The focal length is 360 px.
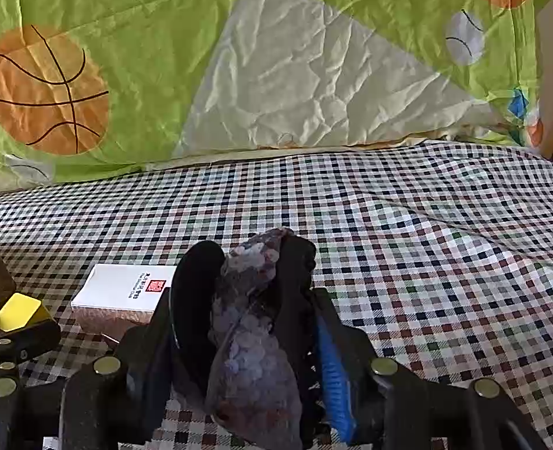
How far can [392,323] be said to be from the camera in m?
0.203

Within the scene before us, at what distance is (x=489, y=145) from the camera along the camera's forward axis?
0.373m

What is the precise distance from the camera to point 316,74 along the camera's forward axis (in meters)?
0.348

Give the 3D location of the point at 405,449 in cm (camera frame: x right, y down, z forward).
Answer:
(2.4, 4.1, 5.3)

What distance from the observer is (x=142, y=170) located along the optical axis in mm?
398

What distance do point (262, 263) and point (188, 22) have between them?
0.293 m

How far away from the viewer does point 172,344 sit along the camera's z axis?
9.1cm

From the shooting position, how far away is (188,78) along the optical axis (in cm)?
33.1

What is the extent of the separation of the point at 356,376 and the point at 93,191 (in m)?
0.392

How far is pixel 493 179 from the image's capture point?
1.050 feet

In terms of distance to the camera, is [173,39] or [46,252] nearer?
[46,252]

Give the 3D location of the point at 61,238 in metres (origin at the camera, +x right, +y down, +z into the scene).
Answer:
(-0.205, 0.015, 0.300)

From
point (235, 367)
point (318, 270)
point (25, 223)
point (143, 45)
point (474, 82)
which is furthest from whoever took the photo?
point (474, 82)

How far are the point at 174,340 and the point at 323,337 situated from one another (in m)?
0.041

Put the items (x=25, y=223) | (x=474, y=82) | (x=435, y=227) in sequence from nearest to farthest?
(x=435, y=227) → (x=25, y=223) → (x=474, y=82)

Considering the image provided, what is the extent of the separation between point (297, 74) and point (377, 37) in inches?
3.88

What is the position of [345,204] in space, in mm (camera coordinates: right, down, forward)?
(61, -18, 315)

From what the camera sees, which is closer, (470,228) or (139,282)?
(139,282)

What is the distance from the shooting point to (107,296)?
0.655ft

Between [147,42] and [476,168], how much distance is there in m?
0.361

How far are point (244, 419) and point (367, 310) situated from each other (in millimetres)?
140

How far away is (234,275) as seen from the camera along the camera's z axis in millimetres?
106

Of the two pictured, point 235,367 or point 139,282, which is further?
point 139,282
